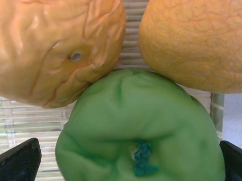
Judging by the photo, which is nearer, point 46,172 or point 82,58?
point 82,58

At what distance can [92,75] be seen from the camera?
78mm

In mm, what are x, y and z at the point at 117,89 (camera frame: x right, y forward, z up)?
(-1, 66, 0)

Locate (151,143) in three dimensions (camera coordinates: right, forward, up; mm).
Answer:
(10, 63, -18)

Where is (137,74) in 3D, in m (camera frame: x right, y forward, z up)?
(0.006, 0.072, 0.006)

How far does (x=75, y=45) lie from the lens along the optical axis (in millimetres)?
65

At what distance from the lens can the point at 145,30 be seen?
2.60 inches

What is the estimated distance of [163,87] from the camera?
0.220 ft

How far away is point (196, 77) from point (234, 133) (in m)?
0.09

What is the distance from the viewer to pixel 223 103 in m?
0.12

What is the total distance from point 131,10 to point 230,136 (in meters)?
0.11

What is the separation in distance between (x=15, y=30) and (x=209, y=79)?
0.06 meters

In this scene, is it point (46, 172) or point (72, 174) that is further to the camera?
point (46, 172)

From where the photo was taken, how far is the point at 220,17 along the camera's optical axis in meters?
0.05

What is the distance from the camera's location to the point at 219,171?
69 millimetres

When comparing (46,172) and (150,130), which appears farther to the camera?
(46,172)

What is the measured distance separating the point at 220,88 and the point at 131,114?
34mm

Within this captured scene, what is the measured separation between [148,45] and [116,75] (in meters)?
0.02

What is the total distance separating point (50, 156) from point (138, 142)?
0.09 m

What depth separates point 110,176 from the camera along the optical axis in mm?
63

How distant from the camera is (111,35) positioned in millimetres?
73
